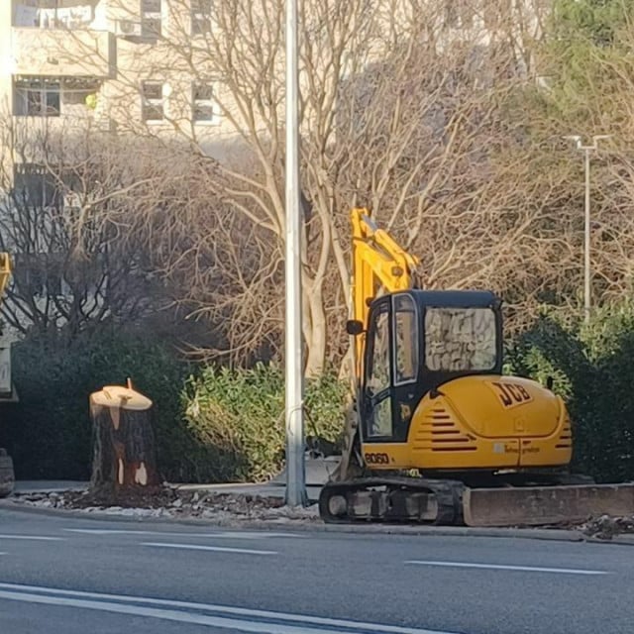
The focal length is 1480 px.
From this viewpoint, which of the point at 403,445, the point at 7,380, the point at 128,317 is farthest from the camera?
the point at 128,317

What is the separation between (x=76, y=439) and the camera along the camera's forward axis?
31.5 m

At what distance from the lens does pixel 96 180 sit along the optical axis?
40250 mm

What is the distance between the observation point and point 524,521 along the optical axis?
16.3 m

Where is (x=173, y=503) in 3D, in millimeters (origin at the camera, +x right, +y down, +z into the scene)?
(-2202, 2873, 22719)

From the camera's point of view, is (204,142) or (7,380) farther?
(204,142)

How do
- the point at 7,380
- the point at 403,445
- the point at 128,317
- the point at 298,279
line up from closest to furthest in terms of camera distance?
1. the point at 403,445
2. the point at 298,279
3. the point at 7,380
4. the point at 128,317

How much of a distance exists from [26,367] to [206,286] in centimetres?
465

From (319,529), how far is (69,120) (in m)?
27.6

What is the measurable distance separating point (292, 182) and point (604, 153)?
15.8 metres

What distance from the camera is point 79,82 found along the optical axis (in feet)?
161

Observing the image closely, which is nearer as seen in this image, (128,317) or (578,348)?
(578,348)

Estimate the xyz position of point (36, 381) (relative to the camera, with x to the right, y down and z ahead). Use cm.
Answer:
(-619, 143, 3253)

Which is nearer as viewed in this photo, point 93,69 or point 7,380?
point 7,380

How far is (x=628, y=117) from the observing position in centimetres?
3550

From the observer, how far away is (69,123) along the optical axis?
4325 centimetres

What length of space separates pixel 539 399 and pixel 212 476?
13164 mm

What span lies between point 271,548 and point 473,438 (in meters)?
3.43

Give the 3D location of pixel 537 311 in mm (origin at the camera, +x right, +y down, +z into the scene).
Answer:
(4614, -114, 30906)

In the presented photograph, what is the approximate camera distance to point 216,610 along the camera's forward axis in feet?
31.1

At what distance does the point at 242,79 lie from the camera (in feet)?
102

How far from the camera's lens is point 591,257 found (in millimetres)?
34844

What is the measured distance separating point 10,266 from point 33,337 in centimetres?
1442
